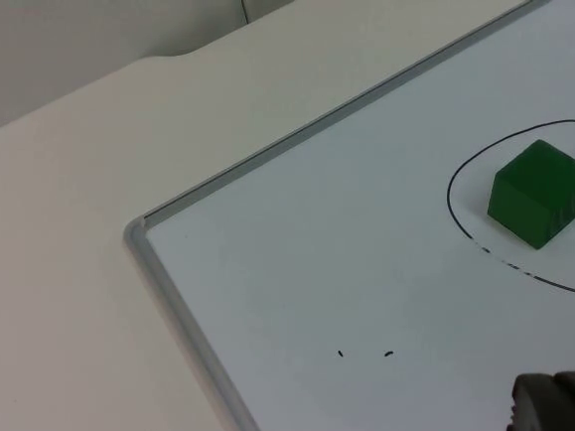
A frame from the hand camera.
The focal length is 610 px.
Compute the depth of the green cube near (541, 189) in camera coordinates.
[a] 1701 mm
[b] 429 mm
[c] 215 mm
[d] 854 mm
b

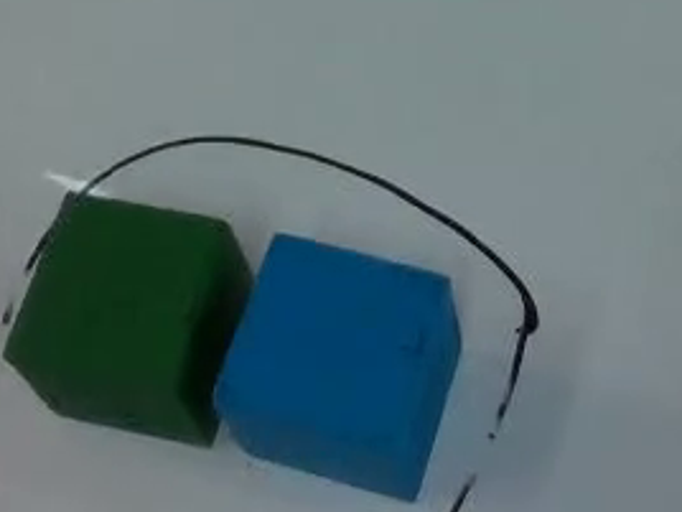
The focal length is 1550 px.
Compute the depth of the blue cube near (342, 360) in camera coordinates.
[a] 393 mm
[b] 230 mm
a

